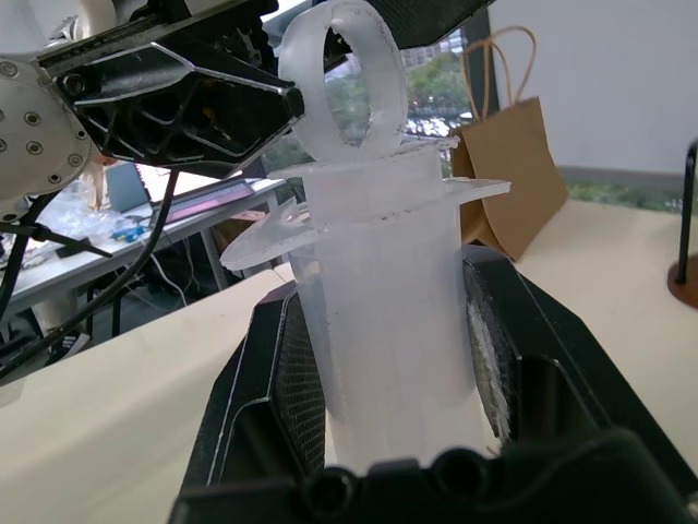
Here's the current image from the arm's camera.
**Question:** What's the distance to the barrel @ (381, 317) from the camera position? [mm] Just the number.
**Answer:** 80

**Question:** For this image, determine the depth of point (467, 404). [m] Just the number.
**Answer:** 0.090

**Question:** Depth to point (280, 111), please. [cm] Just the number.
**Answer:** 8.5

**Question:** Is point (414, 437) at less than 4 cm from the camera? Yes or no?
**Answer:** No.

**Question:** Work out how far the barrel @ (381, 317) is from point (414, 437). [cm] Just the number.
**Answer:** 2.9

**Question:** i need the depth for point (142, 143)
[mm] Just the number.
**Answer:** 108

